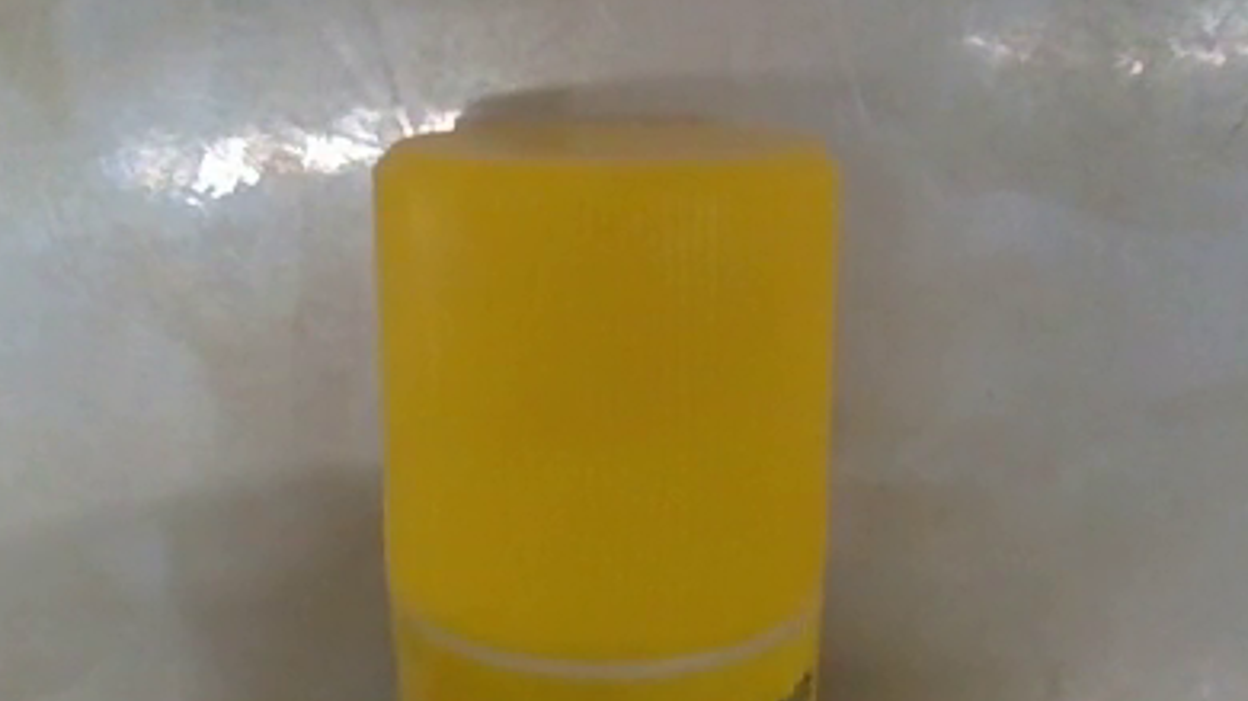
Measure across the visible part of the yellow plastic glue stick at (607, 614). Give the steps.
True size: about 2.3 cm
Opposite edges: (395, 614), (817, 614)
Size in pixels = 817 - 395 = 422 px
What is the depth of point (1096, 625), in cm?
8.8
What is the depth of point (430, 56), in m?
0.081
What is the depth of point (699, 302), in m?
0.060
